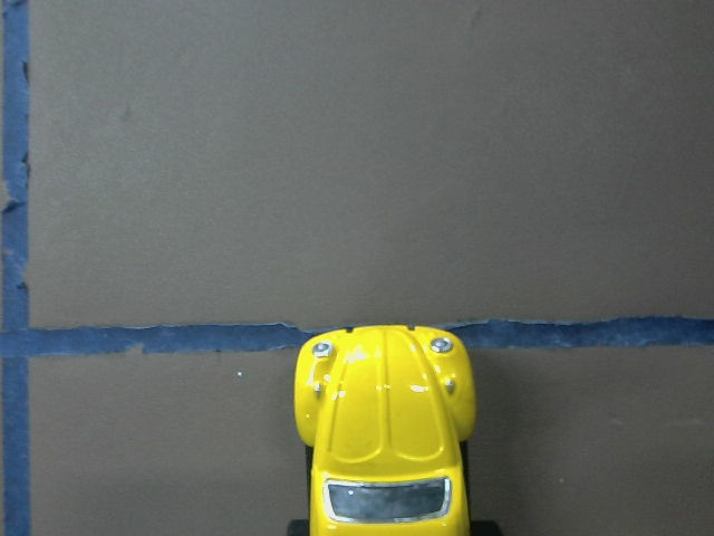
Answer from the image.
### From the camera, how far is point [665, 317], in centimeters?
~16.4 cm.

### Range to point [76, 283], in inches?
~7.1 in.

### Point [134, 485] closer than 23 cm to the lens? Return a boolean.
True

